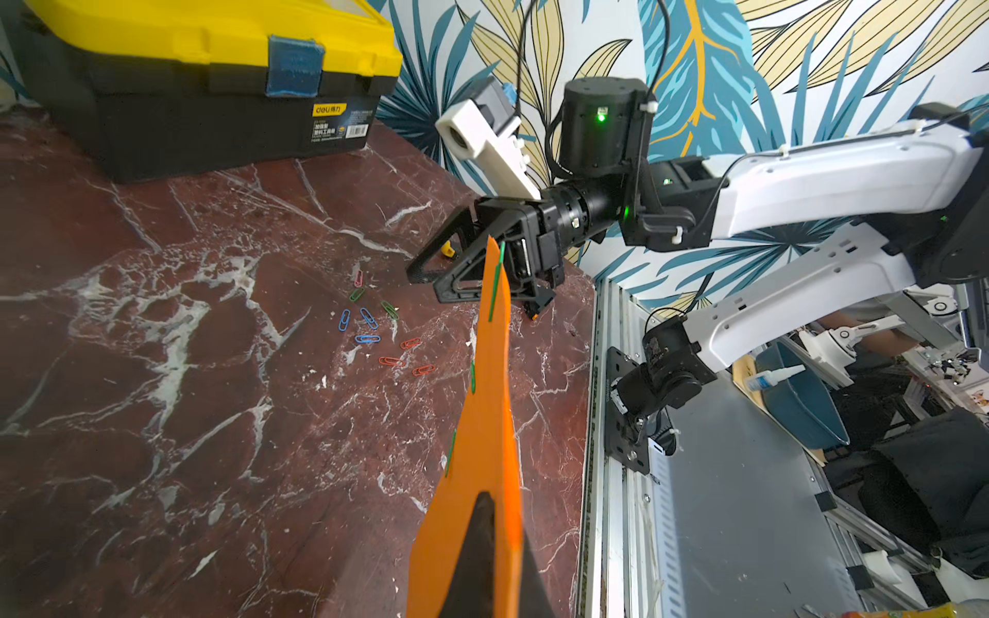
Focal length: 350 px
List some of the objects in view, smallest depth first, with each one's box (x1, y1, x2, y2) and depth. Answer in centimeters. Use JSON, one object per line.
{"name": "black yellow toolbox", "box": [0, 0, 402, 182], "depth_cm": 30.0}
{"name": "blue plastic bin", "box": [755, 341, 849, 449], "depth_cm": 72.0}

